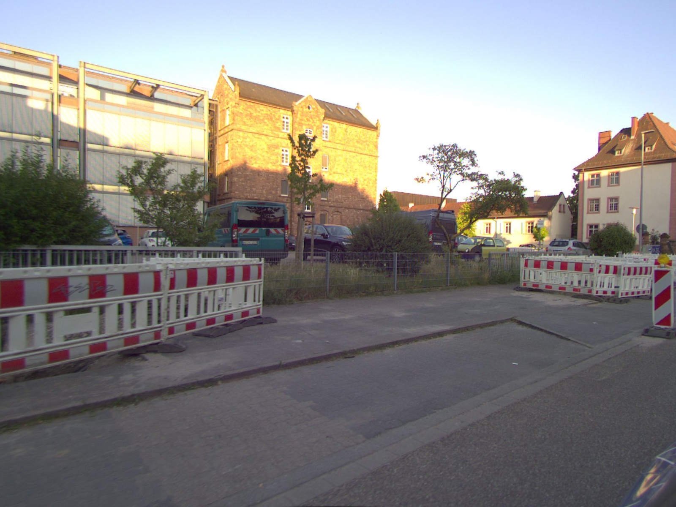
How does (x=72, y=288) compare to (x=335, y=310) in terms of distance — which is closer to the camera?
(x=72, y=288)

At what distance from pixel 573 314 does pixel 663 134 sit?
57.8 metres

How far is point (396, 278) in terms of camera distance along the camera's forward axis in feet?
39.9

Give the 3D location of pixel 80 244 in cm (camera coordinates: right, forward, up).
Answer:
(-494, 796, 17)

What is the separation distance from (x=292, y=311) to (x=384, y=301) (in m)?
2.72

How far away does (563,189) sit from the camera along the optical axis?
62.4 m

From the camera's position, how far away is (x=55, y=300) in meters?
4.20

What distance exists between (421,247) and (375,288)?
9.84 feet

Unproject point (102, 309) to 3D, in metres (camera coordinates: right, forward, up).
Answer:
(-4.00, 7.09, -0.92)

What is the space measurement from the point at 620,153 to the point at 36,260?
212 feet

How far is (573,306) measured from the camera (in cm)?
1039

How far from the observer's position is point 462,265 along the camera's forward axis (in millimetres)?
16106

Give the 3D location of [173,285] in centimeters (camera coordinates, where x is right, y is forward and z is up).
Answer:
(-213, 539, -40)

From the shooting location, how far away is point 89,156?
39434 mm

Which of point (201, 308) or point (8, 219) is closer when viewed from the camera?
point (201, 308)

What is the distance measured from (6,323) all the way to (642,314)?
12385mm

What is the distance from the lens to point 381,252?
13.7 meters

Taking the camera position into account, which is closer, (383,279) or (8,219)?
(8,219)

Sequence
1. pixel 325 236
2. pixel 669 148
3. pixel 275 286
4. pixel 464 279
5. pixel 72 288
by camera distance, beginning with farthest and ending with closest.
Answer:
pixel 669 148
pixel 325 236
pixel 464 279
pixel 275 286
pixel 72 288

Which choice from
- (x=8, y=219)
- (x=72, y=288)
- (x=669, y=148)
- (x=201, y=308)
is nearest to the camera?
(x=72, y=288)

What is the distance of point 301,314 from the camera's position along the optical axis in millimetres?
8115

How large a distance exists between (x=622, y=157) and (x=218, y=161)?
167 ft

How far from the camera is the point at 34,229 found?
7.69 metres
